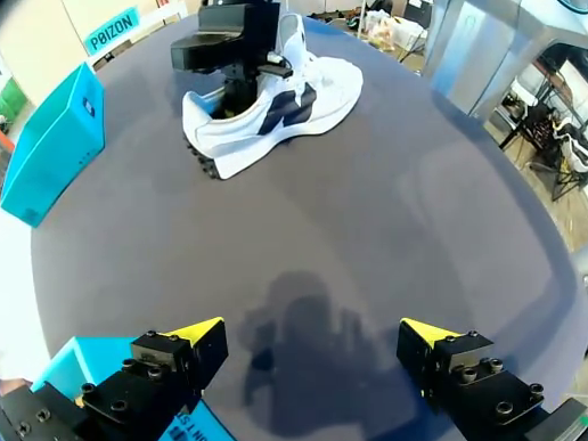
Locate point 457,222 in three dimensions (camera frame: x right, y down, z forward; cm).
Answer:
(22.6, 0.1, 28.0)

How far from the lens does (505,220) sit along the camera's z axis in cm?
27.5

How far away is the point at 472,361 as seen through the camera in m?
0.054

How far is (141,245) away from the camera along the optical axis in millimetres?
294

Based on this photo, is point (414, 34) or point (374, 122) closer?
point (374, 122)

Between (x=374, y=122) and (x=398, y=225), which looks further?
(x=374, y=122)

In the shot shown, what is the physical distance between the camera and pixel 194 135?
25.8cm

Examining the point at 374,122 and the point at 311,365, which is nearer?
the point at 311,365

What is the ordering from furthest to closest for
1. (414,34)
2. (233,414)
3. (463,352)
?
1. (414,34)
2. (233,414)
3. (463,352)

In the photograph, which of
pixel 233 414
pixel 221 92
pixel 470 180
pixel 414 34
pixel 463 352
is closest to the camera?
pixel 463 352

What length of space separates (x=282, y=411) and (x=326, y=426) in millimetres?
55

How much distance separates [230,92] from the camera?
269mm

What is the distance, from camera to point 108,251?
0.295 m

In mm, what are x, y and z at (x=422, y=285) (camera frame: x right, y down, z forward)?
(153, 78, 253)

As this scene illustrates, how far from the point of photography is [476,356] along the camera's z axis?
5.4cm

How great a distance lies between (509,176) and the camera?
0.306 m

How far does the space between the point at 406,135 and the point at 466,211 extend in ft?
0.502

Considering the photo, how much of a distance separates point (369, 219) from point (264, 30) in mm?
253

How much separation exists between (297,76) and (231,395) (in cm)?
39.6

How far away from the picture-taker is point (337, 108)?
323 mm

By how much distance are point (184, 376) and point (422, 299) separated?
10.58 inches

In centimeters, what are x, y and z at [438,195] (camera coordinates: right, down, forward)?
(20.3, -3.8, 29.7)

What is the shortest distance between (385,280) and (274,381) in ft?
0.569
